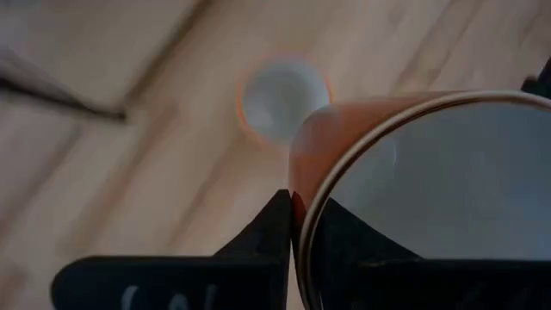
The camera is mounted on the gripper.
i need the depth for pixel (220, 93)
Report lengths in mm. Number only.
329
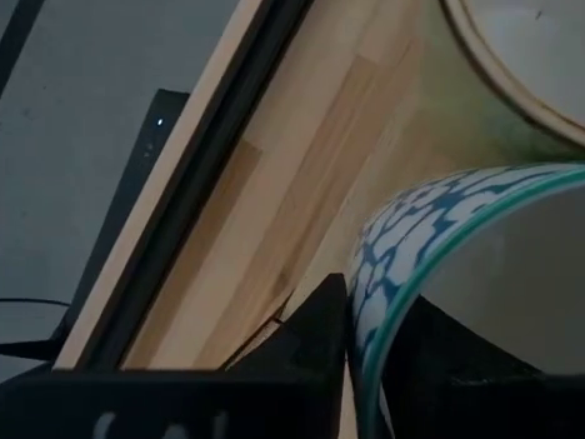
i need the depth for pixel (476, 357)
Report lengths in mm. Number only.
61
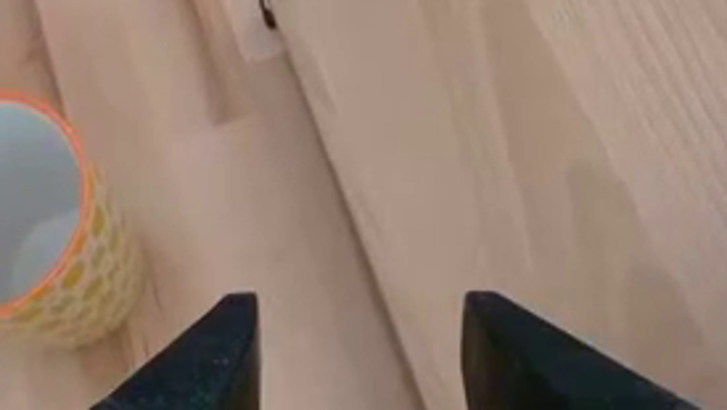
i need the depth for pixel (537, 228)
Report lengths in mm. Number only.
339
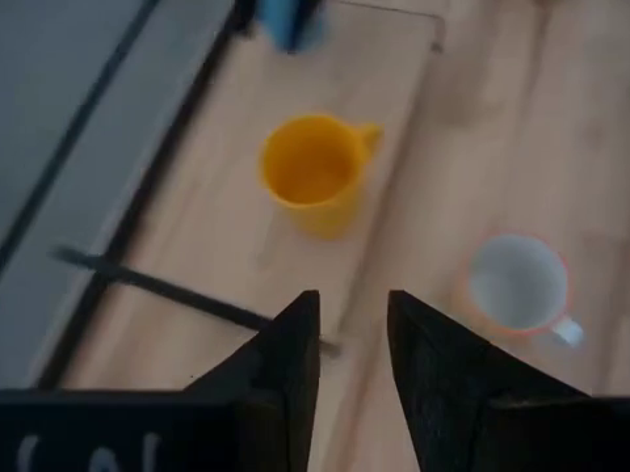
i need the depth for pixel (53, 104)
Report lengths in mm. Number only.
1742
